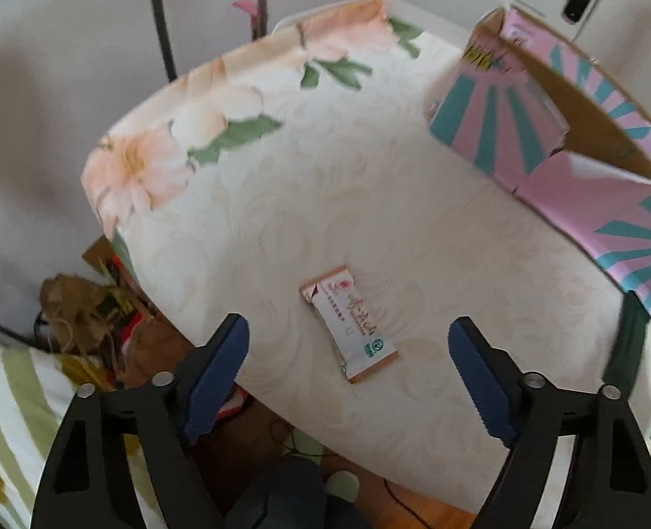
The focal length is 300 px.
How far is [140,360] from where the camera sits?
1.798ft

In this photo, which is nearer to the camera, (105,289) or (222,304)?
(222,304)

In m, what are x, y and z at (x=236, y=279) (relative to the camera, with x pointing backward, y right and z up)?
(-0.156, -0.048, -0.008)

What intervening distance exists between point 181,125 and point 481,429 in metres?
0.286

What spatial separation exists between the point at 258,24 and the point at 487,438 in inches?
24.95

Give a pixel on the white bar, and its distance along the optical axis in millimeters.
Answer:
(350, 327), 148 millimeters

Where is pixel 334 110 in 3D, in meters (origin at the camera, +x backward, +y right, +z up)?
(-0.213, 0.006, 0.120)

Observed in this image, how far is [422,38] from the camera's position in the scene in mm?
284

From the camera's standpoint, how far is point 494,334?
0.153 metres

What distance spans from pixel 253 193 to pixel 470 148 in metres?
0.162

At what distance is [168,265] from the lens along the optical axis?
15.5 centimetres

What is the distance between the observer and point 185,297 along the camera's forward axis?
0.150m

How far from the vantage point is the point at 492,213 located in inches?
7.36

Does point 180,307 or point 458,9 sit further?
point 458,9

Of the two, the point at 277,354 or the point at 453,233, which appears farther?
the point at 453,233

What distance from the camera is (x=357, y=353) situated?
143 millimetres

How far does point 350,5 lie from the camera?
0.799 ft

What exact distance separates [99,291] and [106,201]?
2.226 feet
